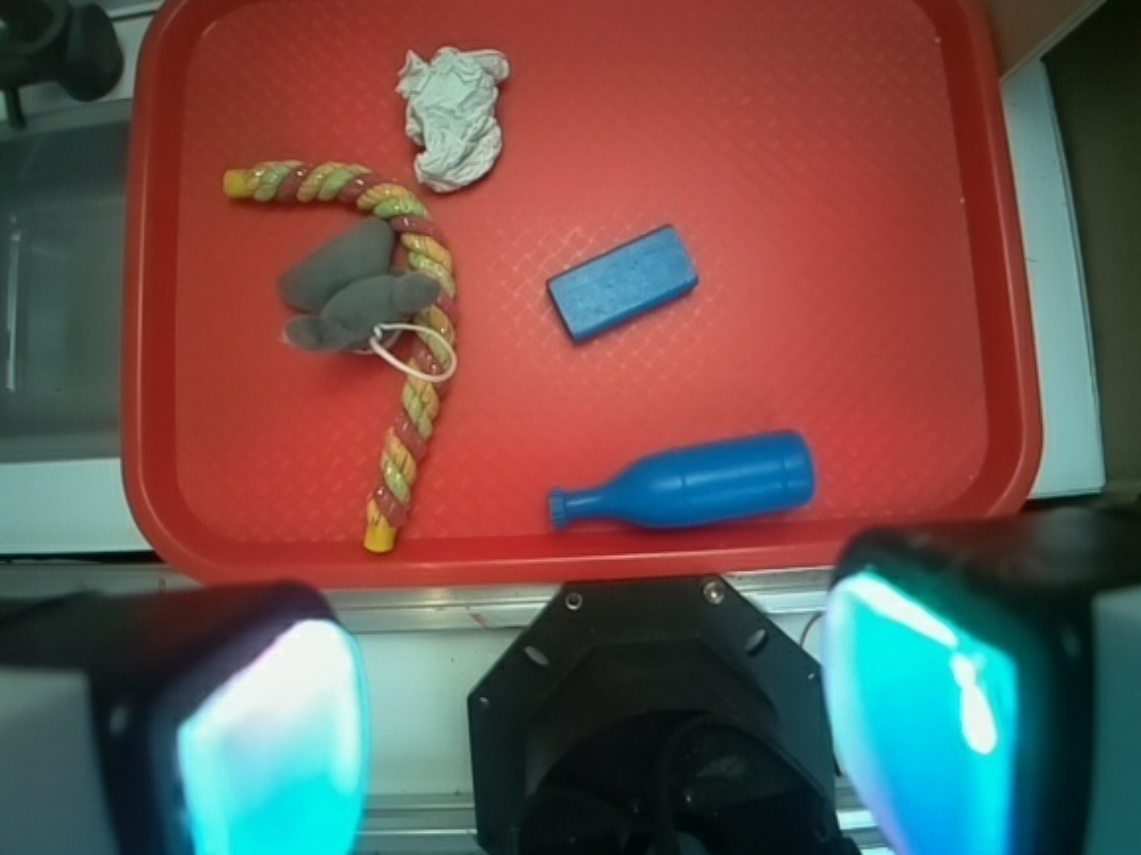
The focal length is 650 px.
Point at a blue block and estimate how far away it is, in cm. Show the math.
Pixel: (645, 272)
Endpoints: (561, 312), (686, 255)
Size in the image = √((686 − 561)² + (312 − 255)²) = 137 px
Real size ≈ 6.0 cm
Distance = focal length × real size ÷ size in the image = 650 × 6.0 ÷ 137 = 28.5 cm
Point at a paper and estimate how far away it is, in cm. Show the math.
Pixel: (448, 91)
Endpoints: (447, 192), (454, 48)
Size in the image = √((454 − 447)² + (192 − 48)²) = 144 px
Real size ≈ 6.5 cm
Distance = focal length × real size ÷ size in the image = 650 × 6.5 ÷ 144 = 29.3 cm
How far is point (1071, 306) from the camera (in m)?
0.301
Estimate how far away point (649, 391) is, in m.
0.288
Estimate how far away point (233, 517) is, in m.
0.280
